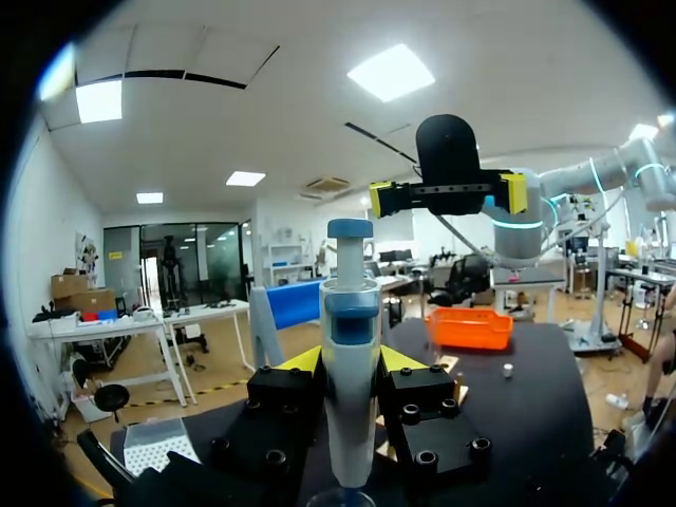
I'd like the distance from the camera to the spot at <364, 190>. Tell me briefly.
Estimated at 16.0 ft.

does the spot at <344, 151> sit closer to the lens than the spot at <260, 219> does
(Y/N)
Y

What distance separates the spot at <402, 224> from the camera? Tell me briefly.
I'd say 20.3 ft.

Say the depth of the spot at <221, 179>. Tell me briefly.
Maybe 10.8 ft.

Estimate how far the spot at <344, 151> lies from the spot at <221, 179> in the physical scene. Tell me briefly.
My estimate is 7.3 ft.

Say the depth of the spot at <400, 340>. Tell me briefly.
Maybe 2.4 ft.

